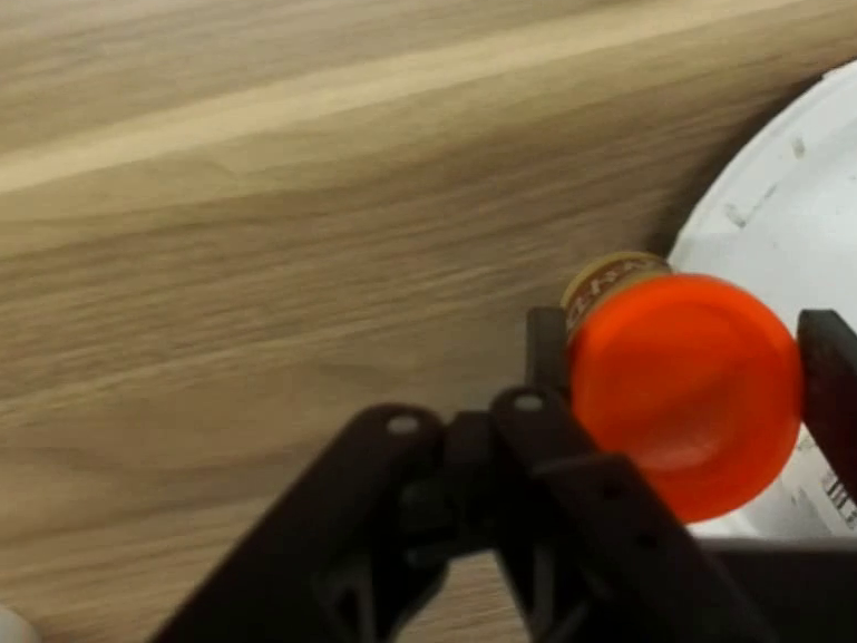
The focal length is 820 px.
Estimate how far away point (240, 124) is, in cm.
23.8
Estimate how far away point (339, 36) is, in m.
0.233
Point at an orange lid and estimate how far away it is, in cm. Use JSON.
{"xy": [683, 354], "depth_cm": 15.9}
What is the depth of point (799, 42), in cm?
24.3
